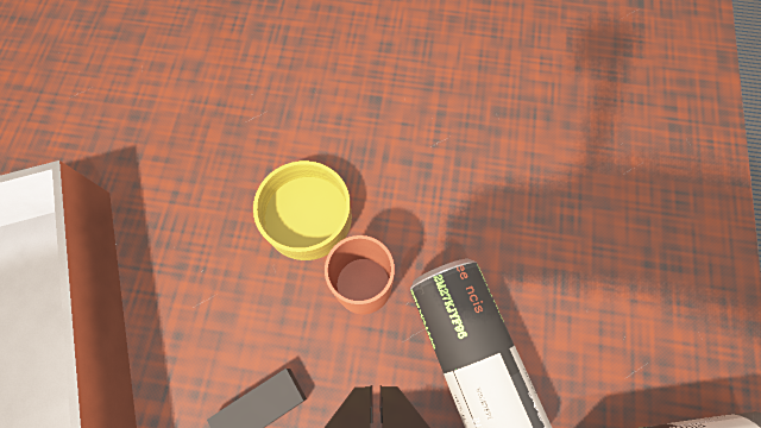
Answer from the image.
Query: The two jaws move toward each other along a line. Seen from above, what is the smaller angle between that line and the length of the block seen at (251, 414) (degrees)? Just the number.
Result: 32
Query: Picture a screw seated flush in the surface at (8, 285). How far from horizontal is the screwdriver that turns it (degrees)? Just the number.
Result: 90
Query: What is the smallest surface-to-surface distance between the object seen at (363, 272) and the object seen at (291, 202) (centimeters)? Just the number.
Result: 1.5
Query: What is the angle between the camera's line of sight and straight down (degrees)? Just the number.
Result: 19
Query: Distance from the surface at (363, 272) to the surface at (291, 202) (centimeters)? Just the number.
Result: 8.5
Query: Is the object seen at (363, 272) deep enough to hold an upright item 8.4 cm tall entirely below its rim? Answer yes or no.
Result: No
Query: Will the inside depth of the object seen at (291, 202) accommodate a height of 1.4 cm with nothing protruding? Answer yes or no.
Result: Yes
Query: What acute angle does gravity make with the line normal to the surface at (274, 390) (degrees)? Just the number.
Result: 0
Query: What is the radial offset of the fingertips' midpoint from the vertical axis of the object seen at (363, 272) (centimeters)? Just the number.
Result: 7.3
